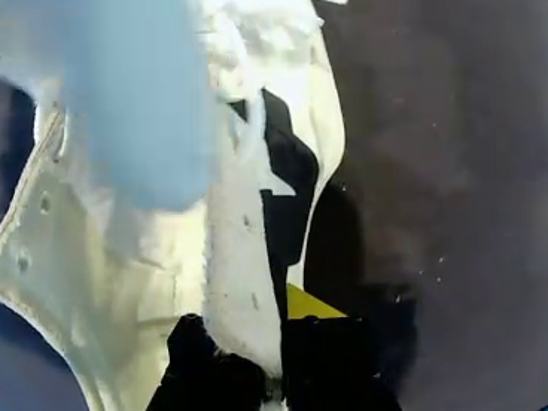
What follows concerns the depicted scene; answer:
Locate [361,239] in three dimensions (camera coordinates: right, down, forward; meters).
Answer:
(0.046, 0.018, 0.162)

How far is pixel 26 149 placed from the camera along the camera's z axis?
0.572 ft

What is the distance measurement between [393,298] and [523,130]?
0.453 ft

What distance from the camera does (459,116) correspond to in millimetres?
157

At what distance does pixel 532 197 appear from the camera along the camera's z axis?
0.506ft

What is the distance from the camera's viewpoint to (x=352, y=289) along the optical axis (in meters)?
0.16

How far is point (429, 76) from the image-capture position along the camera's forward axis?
15.8 centimetres

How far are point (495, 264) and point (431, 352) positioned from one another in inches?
2.61

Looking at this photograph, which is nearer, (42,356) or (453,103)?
(453,103)

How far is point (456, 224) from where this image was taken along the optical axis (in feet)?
0.52

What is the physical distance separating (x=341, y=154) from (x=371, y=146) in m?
0.02

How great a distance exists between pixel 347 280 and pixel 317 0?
0.17 m

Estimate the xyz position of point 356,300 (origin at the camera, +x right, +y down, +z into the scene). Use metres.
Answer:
(0.045, 0.053, 0.163)

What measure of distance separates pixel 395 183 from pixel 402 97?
0.162 ft

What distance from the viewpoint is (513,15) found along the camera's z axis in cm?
15.1

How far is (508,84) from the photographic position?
0.504ft

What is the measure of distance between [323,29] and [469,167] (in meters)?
0.12

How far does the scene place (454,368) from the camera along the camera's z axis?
0.16 m

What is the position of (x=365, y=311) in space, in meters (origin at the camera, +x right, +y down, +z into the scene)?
(0.050, 0.060, 0.162)
